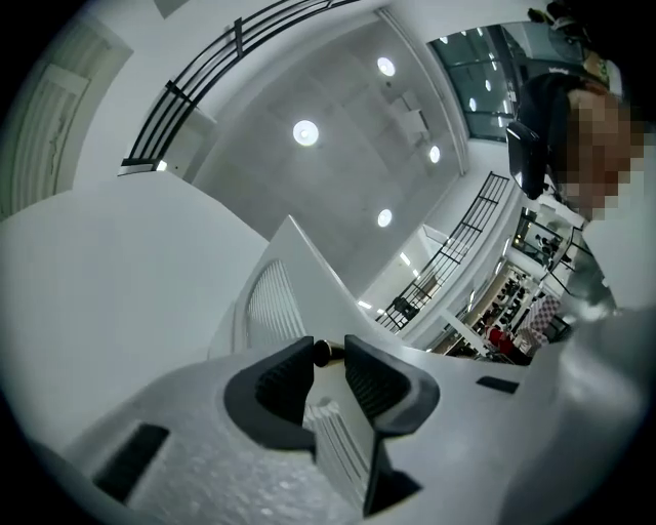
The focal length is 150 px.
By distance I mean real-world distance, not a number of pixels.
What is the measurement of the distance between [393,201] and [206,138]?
5550mm

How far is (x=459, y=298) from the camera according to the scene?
379.2cm

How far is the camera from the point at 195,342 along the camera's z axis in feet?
1.322

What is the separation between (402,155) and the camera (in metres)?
4.240

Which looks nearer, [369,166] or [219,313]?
[219,313]

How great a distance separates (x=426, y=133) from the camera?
381.0cm

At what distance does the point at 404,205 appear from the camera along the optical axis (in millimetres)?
5295

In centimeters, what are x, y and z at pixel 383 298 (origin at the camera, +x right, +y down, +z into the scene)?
(267.2, 178.6, 709.4)

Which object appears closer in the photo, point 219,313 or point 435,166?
point 219,313

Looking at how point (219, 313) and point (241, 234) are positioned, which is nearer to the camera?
point (219, 313)

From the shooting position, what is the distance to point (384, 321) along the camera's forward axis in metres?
5.010

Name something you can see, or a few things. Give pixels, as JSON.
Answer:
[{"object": "small dark knob", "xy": [323, 353]}]

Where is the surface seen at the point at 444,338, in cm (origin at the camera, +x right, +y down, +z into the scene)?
(545.4, 363.0, 583.6)

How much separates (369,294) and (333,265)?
211.4 cm

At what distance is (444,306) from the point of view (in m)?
3.628

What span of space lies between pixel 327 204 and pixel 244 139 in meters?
2.917

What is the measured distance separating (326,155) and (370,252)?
3774mm

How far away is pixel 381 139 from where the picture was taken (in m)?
3.851
